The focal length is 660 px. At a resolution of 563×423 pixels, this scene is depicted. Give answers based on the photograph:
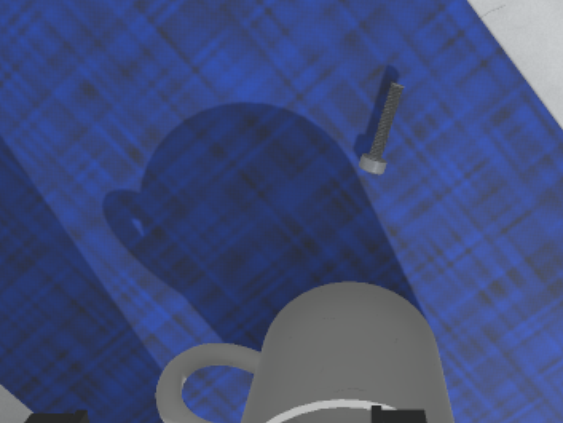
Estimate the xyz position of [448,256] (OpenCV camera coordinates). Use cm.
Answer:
(7.9, 2.1, 30.3)

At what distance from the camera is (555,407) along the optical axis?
0.320 meters

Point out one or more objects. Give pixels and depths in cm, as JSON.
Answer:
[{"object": "bolt", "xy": [385, 123], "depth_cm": 28.1}]

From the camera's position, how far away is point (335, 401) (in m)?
0.219

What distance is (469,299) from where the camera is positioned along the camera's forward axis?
30.8cm

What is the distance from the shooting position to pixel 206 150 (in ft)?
0.991

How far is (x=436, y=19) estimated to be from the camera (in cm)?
27.4

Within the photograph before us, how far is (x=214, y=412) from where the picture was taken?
34.3 cm

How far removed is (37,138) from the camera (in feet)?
1.015

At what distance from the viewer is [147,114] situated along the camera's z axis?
300 millimetres
